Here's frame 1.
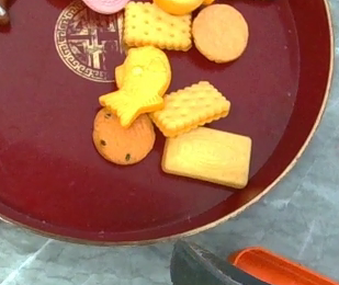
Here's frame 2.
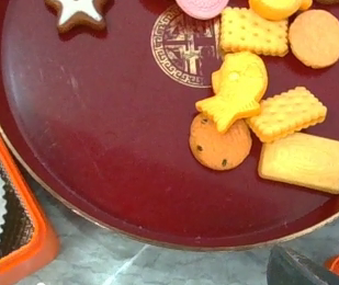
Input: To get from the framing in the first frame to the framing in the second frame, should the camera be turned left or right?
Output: left
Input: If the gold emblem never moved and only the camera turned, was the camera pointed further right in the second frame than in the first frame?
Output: no
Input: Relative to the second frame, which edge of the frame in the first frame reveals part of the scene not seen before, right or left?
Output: right
